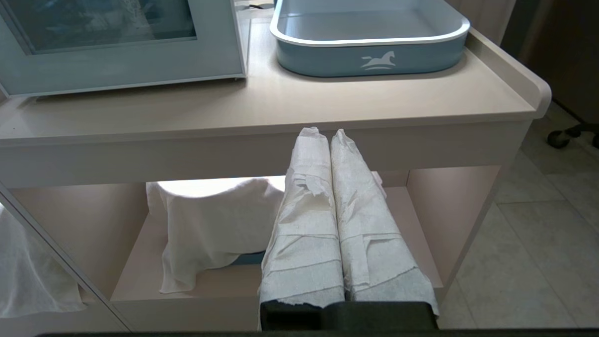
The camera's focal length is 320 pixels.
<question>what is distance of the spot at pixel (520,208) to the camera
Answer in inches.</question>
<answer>57 inches</answer>
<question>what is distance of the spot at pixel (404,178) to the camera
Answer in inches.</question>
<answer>40 inches</answer>
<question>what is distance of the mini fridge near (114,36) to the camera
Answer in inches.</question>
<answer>18 inches</answer>
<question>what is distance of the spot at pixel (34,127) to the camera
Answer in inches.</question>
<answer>18 inches</answer>
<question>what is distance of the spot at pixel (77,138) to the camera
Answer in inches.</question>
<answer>18 inches</answer>
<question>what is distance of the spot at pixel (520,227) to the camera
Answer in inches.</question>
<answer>54 inches</answer>
